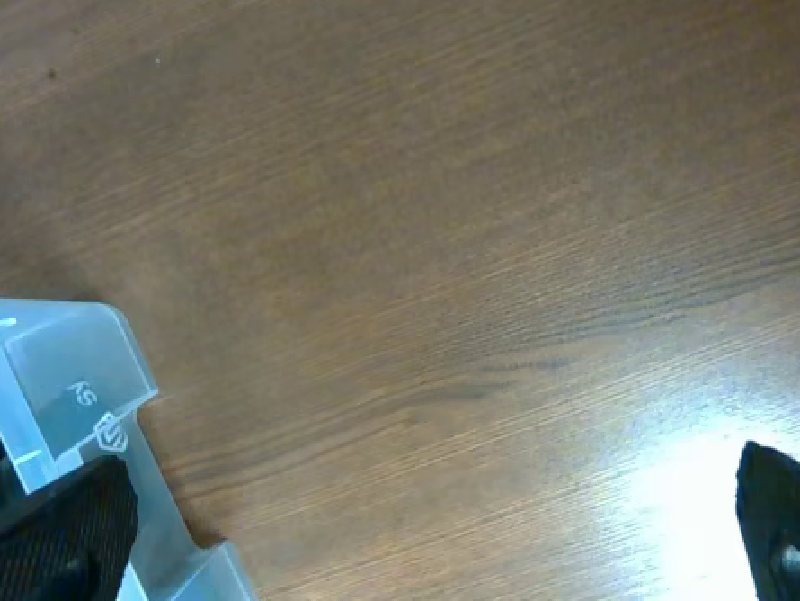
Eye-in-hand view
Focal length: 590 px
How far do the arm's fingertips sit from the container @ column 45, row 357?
9.6 inches
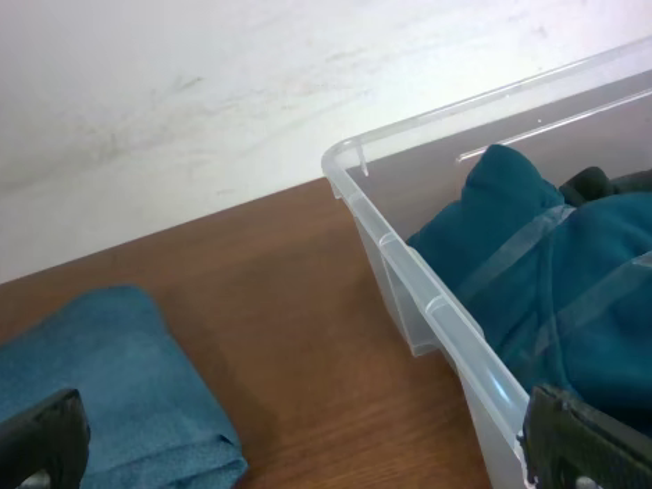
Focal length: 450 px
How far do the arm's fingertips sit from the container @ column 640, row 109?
14.7 inches
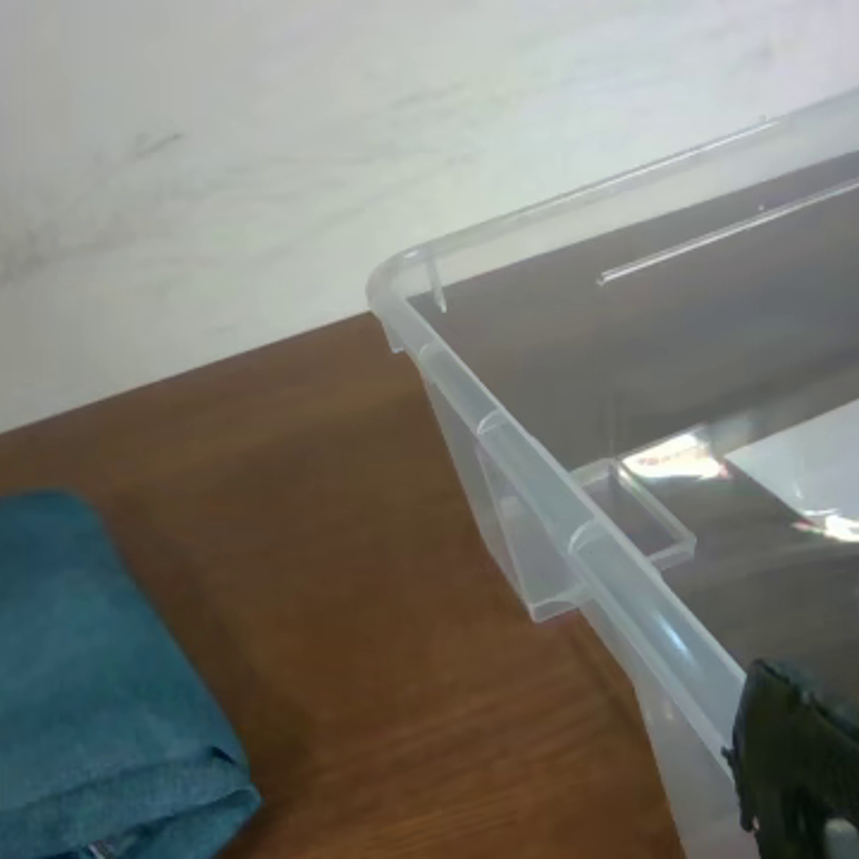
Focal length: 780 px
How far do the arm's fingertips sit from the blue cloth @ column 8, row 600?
11.2 inches
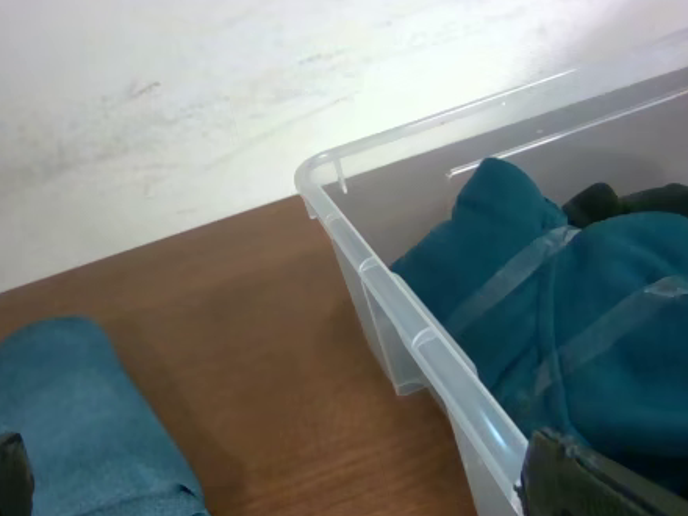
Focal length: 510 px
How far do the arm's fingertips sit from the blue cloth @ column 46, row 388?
11.2 inches
